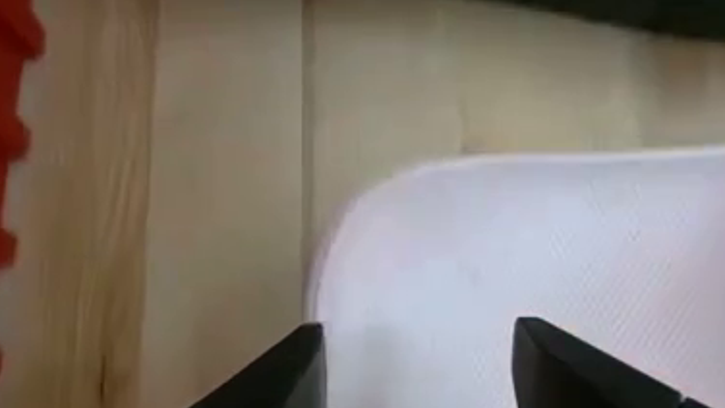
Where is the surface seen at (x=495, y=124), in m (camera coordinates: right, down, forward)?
(0.036, -0.021, 0.169)

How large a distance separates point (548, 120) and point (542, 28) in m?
0.028

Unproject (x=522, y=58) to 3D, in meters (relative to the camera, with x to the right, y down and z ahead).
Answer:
(0.044, -0.039, 0.173)

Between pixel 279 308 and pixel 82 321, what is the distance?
54 millimetres

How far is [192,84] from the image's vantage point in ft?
0.599

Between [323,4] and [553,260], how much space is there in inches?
3.84

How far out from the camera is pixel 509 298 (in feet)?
0.493

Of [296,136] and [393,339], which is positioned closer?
[393,339]

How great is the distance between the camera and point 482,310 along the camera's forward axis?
5.89 inches

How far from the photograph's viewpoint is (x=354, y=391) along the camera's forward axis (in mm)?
145

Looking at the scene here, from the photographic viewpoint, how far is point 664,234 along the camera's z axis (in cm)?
15.3

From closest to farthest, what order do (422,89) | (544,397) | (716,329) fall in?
(544,397), (716,329), (422,89)

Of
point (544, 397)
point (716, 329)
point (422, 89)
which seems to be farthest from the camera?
point (422, 89)

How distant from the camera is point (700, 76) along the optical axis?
166 millimetres

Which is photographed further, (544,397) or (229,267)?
(229,267)

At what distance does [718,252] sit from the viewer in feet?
0.494

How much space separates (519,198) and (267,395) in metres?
0.100

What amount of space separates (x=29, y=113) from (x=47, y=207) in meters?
0.031

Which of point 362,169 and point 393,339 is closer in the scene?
point 393,339

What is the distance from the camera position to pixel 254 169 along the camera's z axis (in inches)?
6.82

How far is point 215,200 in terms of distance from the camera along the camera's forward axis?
0.172 m

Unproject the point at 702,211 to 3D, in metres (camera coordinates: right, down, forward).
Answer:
(0.084, 0.002, 0.154)
